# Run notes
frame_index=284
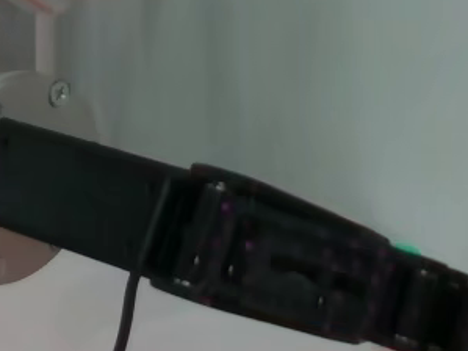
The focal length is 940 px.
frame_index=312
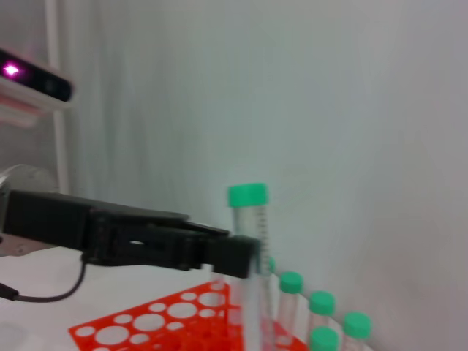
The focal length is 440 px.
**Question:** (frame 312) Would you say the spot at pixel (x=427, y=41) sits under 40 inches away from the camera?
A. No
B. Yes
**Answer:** B. Yes

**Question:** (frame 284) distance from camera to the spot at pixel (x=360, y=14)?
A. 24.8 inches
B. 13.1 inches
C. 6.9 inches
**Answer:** A. 24.8 inches

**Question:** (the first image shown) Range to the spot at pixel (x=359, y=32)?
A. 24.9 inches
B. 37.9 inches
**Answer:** A. 24.9 inches

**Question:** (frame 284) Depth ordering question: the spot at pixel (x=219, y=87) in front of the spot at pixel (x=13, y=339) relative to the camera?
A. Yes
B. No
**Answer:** B. No

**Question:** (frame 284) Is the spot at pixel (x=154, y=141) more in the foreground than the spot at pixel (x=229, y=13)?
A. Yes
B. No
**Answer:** B. No

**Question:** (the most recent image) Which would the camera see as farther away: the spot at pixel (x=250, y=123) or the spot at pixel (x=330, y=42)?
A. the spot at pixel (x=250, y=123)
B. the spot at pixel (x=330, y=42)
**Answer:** A. the spot at pixel (x=250, y=123)

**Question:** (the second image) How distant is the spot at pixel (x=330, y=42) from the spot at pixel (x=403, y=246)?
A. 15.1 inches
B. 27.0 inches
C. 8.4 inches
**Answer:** C. 8.4 inches

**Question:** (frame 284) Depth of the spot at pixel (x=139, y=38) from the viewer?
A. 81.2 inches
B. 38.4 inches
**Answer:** B. 38.4 inches

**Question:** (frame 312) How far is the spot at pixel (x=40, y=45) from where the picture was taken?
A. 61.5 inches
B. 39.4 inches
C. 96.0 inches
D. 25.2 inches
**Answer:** B. 39.4 inches

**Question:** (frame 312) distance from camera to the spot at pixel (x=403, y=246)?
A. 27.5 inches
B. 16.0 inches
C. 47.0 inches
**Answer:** B. 16.0 inches

